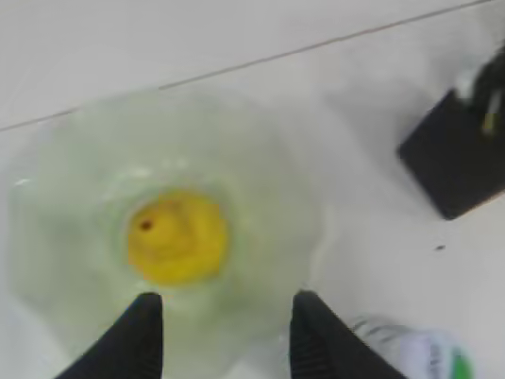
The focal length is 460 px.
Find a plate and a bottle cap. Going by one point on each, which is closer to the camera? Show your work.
Plate: at (59, 181), depth ≈ 33.9 cm
Bottle cap: at (431, 366), depth ≈ 18.8 cm
Depths: 18.8 < 33.9
Closer: bottle cap
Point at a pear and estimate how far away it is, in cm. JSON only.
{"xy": [176, 238], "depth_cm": 29.1}
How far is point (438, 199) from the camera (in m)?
0.383
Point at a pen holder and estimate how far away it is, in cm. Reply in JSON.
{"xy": [464, 163], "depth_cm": 33.4}
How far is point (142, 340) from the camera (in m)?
0.093
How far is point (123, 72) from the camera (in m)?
0.415
